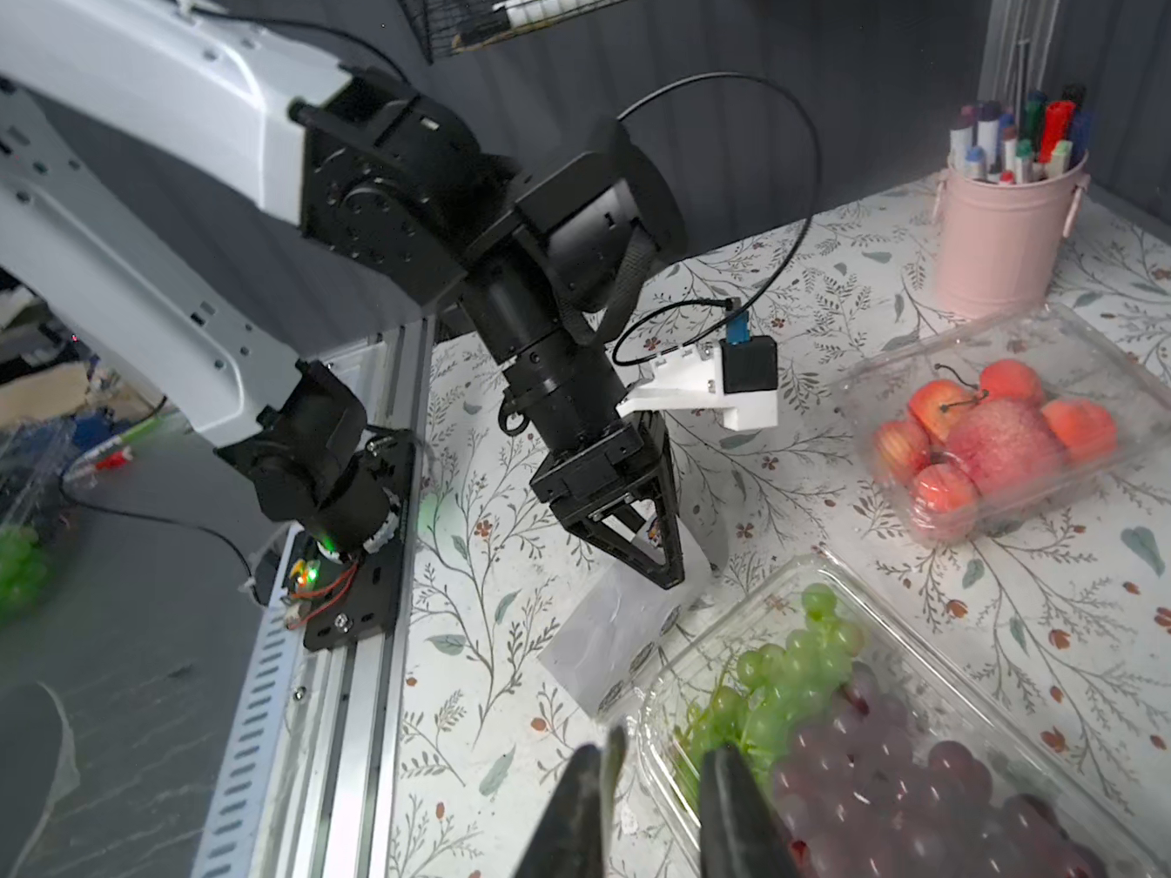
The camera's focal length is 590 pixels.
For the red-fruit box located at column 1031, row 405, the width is 0.21 meters.
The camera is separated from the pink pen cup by 0.45 meters.
